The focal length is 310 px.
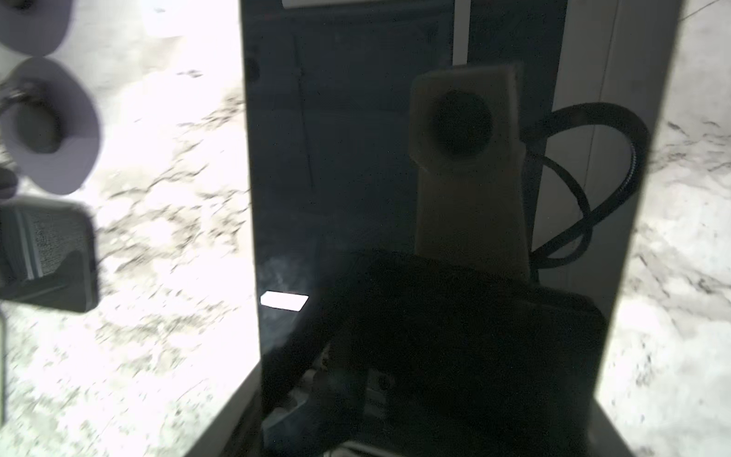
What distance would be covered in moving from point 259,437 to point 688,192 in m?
0.208

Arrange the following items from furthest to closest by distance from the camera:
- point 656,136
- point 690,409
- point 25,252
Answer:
point 25,252, point 690,409, point 656,136

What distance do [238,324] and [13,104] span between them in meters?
0.208

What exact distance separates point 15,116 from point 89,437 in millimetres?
236

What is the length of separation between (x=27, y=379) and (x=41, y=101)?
0.212 meters

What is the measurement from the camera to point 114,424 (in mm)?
268

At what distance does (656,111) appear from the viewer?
0.140m

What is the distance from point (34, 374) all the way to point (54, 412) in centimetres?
3.4

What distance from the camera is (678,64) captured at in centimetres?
13.4

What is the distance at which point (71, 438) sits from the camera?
0.281m

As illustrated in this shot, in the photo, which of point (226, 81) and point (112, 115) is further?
point (112, 115)

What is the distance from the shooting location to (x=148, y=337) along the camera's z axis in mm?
242

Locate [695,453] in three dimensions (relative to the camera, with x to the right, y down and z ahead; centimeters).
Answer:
(18.3, 11.6, 17.4)

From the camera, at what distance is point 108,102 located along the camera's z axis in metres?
0.206

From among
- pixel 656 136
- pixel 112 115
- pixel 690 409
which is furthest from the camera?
pixel 112 115

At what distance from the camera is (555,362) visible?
0.073 m

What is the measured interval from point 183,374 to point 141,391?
0.136ft

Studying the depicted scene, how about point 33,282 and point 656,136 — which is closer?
point 656,136

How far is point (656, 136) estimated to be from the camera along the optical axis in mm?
143

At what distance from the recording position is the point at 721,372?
162 mm

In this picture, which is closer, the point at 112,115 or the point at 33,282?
the point at 112,115

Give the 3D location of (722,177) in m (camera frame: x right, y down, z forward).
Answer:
(0.174, -0.023, 0.141)

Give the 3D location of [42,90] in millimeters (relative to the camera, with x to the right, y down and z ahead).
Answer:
(-218, -88, 214)
